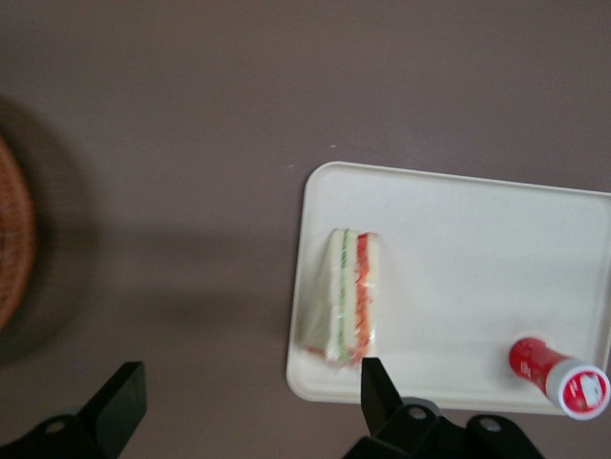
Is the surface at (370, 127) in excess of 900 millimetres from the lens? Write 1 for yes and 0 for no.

0

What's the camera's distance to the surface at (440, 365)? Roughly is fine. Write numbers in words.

four hundred twenty-six millimetres

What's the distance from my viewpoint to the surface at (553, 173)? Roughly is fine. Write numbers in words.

four hundred twenty millimetres

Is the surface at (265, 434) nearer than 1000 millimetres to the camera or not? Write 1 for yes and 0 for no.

1

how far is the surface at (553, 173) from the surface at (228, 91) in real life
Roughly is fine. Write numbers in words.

three hundred seventy-four millimetres

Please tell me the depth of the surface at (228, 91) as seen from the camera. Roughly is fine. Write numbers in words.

three hundred ninety-one millimetres

